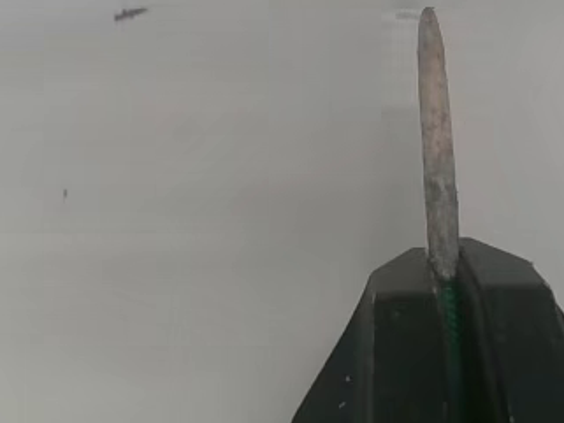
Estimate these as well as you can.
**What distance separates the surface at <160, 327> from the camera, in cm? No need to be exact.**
13 cm

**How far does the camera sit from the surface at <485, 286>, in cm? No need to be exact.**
7 cm

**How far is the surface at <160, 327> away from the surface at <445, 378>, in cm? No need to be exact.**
7 cm

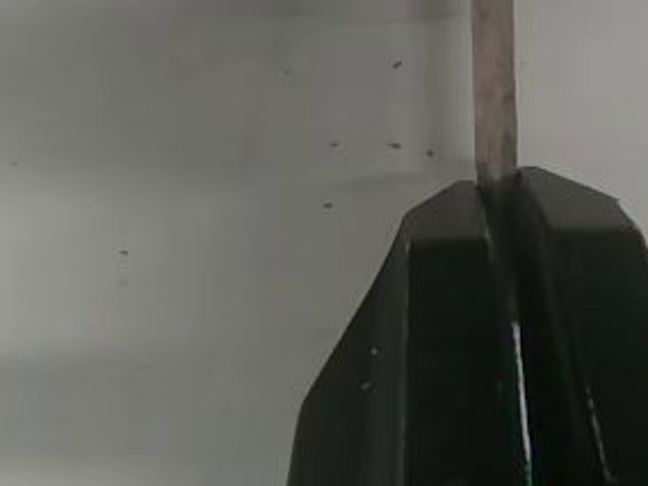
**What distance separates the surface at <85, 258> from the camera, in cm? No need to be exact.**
12 cm

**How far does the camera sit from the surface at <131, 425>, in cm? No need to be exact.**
12 cm

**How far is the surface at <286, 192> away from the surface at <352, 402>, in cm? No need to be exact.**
5 cm

